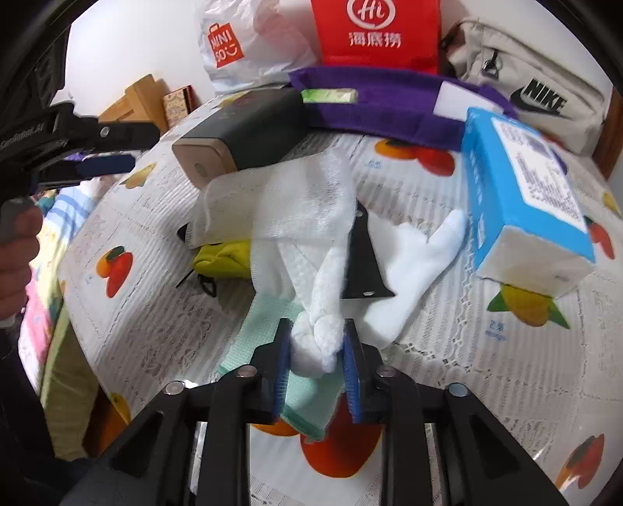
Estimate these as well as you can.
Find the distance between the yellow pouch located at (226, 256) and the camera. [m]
About 0.13 m.
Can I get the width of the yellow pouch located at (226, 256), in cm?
Roughly 2 cm.
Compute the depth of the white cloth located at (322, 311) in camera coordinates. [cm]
Somewhere near 12 cm.
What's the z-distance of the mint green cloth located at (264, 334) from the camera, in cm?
It's 13 cm away.
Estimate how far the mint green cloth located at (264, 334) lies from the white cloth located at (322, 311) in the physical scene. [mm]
About 39 mm.
